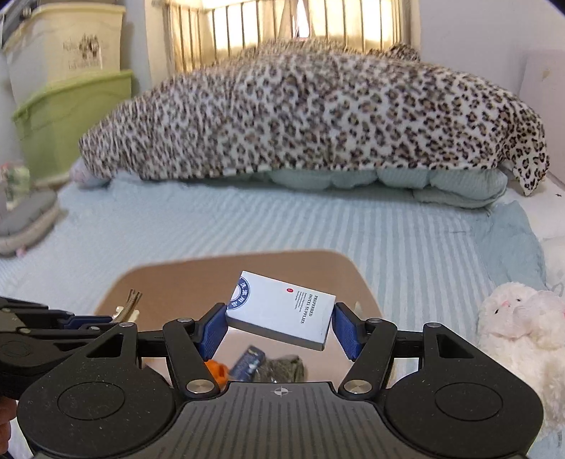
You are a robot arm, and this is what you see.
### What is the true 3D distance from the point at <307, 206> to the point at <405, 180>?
About 11 inches.

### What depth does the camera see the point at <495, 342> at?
About 8 inches.

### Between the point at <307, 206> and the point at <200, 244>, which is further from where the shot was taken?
The point at <307, 206>.

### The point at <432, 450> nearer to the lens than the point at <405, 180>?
Yes.

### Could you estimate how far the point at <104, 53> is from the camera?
About 36 inches.

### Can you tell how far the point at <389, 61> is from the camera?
About 22 inches.

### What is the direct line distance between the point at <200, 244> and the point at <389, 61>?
About 26 inches.

